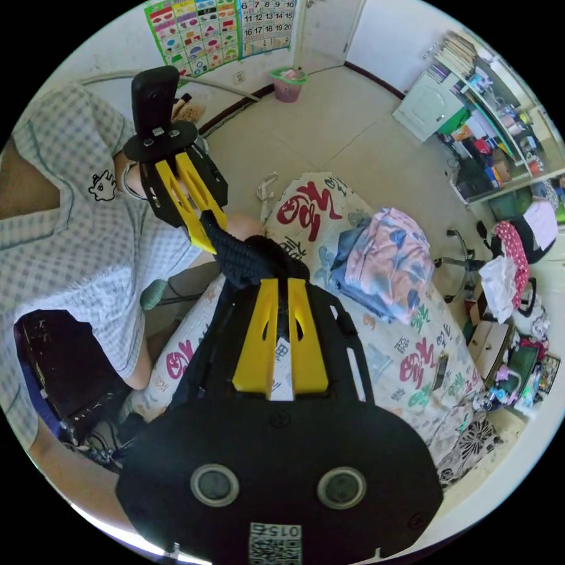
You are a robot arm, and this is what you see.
For this image, determine the depth of point column 221, row 376. No need to be exact. Close to 0.06 m.
Compare point column 337, row 389 with point column 242, row 332: which one is closer to the camera? The closer one is point column 337, row 389.
Assess if point column 185, row 424 is at a larger distance from the camera than point column 316, row 367. True or false? false
If I'm looking through this camera, how far away is point column 322, row 356? No need to be exact. About 0.07 m.
What's the depth of point column 240, row 346 in this frame? No need to be exact. Looks like 0.07 m.
How far are point column 221, row 376 and point column 316, row 367 from each other? No need to be exact. Around 0.04 m, point to point.
what is distance between point column 185, row 424 and point column 322, row 356
No need to be exact. It comes to 0.06 m.
